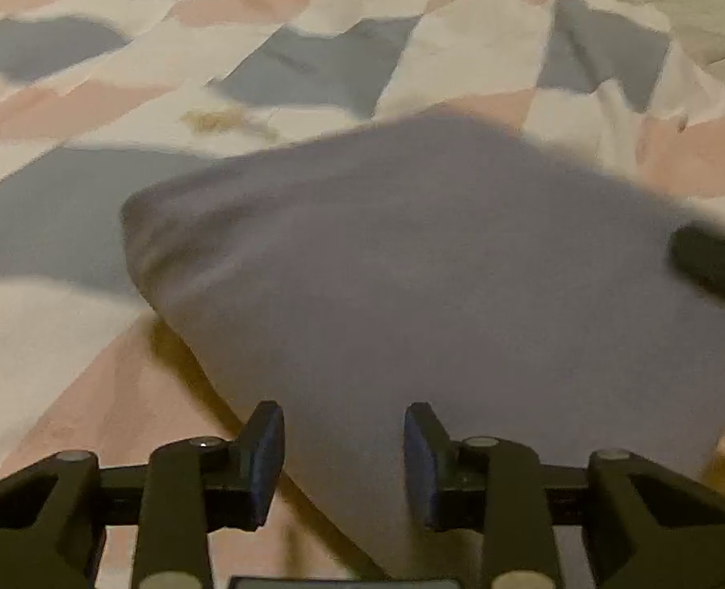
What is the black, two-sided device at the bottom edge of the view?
a robot gripper
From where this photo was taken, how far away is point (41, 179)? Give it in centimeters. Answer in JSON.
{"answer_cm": 28.7}
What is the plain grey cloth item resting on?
a patterned bed cover
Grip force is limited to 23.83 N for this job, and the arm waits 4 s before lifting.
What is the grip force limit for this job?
23.83 N
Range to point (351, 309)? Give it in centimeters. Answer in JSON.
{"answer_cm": 18.0}
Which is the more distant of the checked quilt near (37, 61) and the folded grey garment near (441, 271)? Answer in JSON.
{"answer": "checked quilt"}
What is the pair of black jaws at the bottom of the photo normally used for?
gripping and picking things up
